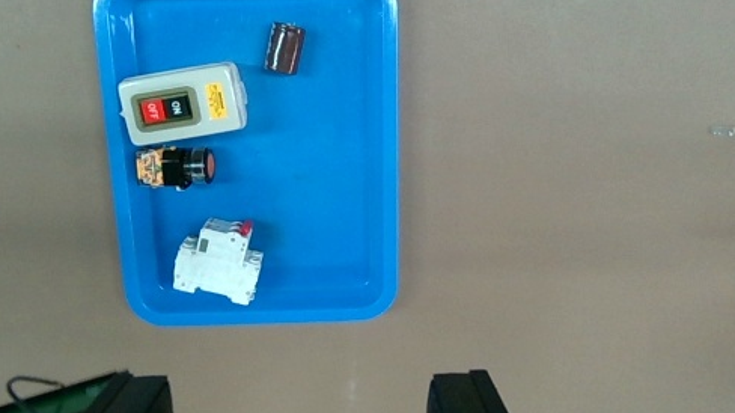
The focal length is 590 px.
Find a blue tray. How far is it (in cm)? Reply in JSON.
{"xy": [311, 169], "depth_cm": 56.7}
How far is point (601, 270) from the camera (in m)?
0.599
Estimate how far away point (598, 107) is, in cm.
55.8
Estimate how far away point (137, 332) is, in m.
0.604
